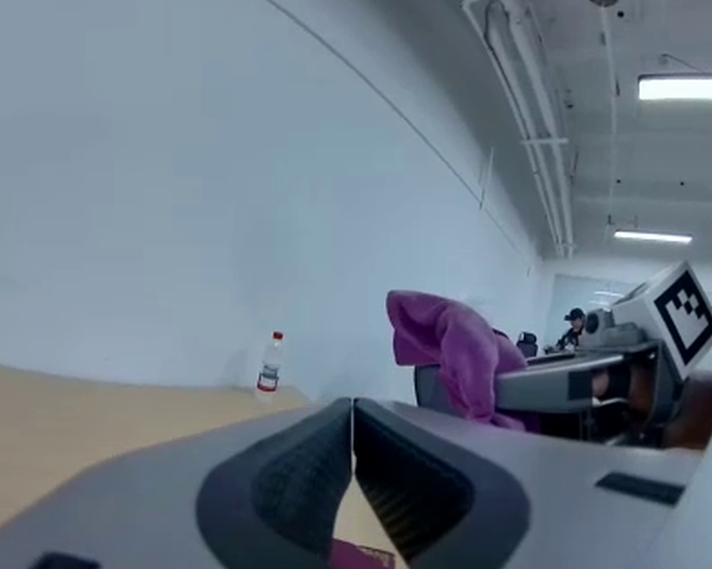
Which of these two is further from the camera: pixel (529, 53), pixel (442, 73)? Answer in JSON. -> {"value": "pixel (442, 73)"}
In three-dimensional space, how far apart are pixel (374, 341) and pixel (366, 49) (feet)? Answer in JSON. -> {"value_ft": 4.9}
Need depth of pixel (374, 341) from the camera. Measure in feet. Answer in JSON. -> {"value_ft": 4.6}
